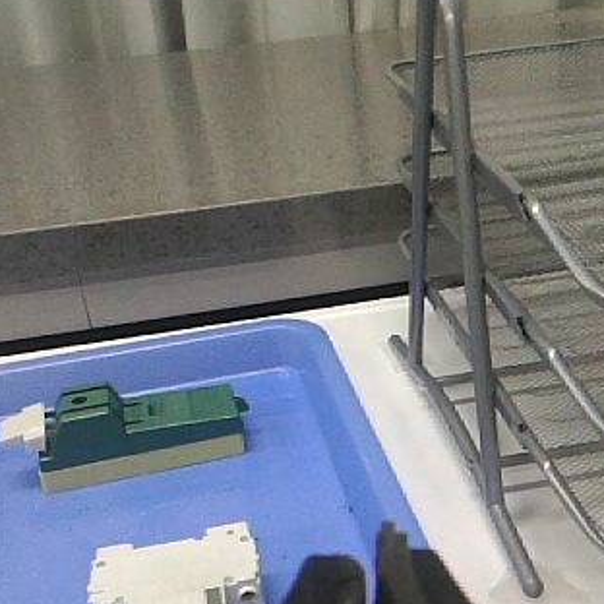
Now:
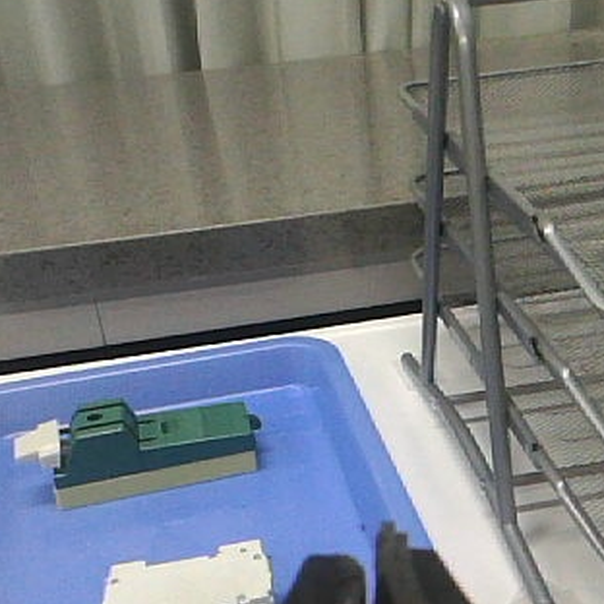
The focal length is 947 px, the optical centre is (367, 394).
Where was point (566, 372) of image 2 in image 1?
[553, 353]
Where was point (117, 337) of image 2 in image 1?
[102, 320]
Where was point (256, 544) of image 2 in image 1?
[243, 527]
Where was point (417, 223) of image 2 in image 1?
[404, 204]
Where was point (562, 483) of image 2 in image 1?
[549, 463]
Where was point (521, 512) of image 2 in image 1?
[509, 492]
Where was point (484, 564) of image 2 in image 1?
[472, 545]
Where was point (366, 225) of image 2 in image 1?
[353, 206]
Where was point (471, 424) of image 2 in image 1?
[459, 406]
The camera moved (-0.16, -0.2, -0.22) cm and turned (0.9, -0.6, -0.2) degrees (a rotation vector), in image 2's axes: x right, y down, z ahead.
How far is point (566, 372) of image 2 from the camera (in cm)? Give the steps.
Match in image 1: (553, 353)
Lens distortion: small
Without the rotation = (553, 353) rotated by (-0.9, 0.6, 0.2) degrees = (563, 368)
Parallax in y = 368 - 372 = -4 px, too small to triangulate
Depth by eye ≈ 39.9 cm
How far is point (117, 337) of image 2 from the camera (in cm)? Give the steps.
Match in image 1: (102, 320)
Lens distortion: small
Without the rotation = (102, 320) rotated by (-0.9, 0.6, 0.2) degrees = (113, 334)
Parallax in x = 113 - 117 = -4 px, too small to triangulate
Depth by eye ≈ 73.6 cm
